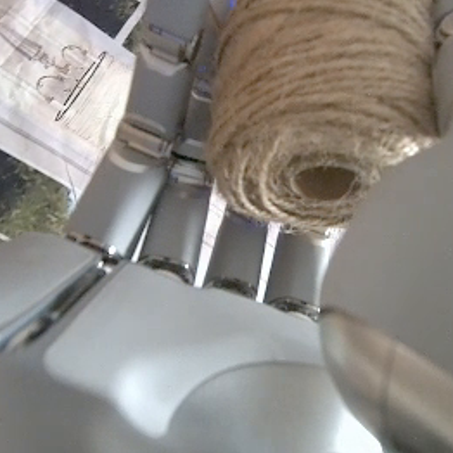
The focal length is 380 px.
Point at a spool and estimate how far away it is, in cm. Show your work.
Location: (329, 37)
Edge pixels: (219, 51), (434, 53)
Apparent size = √((434 − 219)² + (53 − 51)²) = 215 px
Real size ≈ 5.1 cm
Depth = focal length × real size / apparent size = 380 × 5.1 / 215 = 9.0 cm
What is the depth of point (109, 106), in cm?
48.6
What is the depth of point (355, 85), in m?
0.08
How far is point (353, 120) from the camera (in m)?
0.08
